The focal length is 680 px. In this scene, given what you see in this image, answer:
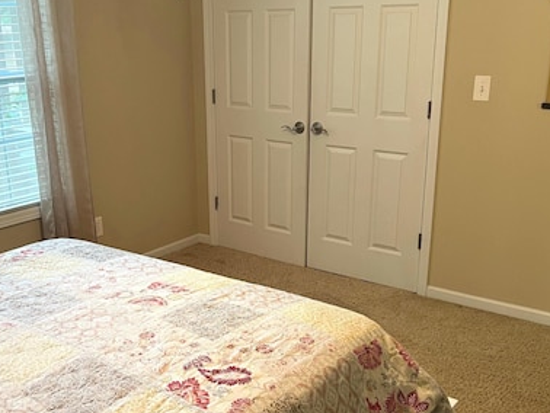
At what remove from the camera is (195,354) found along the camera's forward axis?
1.65 meters

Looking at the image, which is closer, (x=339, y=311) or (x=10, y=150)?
(x=339, y=311)

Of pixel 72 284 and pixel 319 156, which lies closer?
pixel 72 284

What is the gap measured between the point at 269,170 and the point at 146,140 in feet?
2.59

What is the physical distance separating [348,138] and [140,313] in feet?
7.46

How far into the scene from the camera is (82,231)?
3693mm

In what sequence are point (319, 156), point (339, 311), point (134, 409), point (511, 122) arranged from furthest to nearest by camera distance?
1. point (319, 156)
2. point (511, 122)
3. point (339, 311)
4. point (134, 409)

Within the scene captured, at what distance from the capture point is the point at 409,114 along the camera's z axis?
145 inches

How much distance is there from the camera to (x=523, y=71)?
330 centimetres

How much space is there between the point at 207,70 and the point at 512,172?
6.44ft

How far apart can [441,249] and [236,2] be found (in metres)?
1.88

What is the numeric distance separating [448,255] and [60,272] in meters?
2.21

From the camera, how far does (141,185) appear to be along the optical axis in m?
4.19

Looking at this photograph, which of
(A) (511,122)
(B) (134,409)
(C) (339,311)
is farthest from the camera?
(A) (511,122)

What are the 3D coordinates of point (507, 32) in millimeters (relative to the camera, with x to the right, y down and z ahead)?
(1067, -801, 3316)

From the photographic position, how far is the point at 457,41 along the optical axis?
3.46 meters

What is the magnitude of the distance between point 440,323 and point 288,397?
2.13 metres

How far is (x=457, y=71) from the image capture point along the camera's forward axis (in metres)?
3.49

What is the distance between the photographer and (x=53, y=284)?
2.13 meters

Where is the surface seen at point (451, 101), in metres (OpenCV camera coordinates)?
(0.88, -0.52, 3.53)

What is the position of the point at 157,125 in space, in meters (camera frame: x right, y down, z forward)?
(-0.74, -0.51, 4.23)

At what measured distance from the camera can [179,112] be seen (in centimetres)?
437

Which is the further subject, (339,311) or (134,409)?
(339,311)
